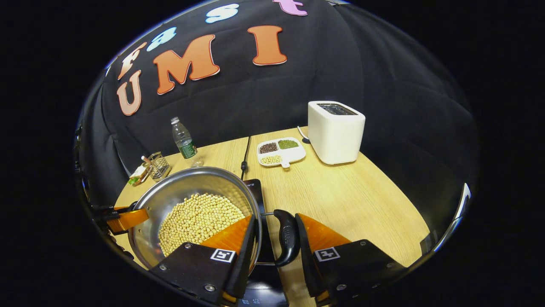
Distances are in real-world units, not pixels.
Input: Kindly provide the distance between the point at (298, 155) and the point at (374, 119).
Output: Approx. 22.8 inches
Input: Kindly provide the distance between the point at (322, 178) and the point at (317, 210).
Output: Approx. 4.2 inches
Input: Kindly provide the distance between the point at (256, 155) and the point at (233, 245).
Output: Approx. 16.5 inches
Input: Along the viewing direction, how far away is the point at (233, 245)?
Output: Approx. 2.9 inches
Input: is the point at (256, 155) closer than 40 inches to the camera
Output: Yes
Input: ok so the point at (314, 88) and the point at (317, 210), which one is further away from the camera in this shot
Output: The point at (314, 88)
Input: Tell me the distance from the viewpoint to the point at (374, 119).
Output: Approx. 23.3 inches
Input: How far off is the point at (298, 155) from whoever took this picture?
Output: Approx. 16.7 inches
